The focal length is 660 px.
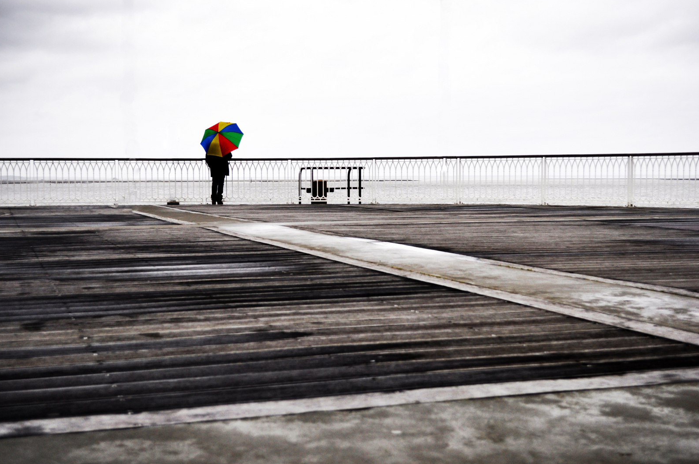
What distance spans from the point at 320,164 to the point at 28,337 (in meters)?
17.6

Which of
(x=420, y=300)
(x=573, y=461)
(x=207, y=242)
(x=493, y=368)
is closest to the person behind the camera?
(x=573, y=461)

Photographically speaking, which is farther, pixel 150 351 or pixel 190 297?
pixel 190 297

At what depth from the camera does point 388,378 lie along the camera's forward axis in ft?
8.33

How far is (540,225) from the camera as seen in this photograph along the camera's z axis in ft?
34.0

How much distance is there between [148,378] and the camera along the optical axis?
2566 mm

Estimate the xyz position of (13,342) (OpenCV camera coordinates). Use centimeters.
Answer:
(-159, 53, 313)

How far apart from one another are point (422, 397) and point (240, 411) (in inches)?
24.9

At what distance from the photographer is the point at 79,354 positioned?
115 inches

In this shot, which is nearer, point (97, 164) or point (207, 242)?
point (207, 242)

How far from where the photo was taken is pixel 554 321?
351 centimetres

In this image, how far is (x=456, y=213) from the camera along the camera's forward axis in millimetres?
13684

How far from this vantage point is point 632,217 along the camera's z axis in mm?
12193

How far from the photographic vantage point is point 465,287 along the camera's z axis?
458 centimetres

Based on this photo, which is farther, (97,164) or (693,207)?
(97,164)

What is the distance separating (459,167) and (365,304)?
570 inches

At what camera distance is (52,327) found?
3.46 metres

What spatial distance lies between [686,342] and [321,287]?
7.82ft

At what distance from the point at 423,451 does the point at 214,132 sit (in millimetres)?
17657

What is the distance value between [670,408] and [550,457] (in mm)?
619

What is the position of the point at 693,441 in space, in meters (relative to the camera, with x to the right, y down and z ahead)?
(1.00, 0.61, 1.92)

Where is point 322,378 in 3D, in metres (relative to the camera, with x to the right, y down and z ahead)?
(-0.11, 0.56, 2.54)

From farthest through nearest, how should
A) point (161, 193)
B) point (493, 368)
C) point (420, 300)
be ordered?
point (161, 193)
point (420, 300)
point (493, 368)
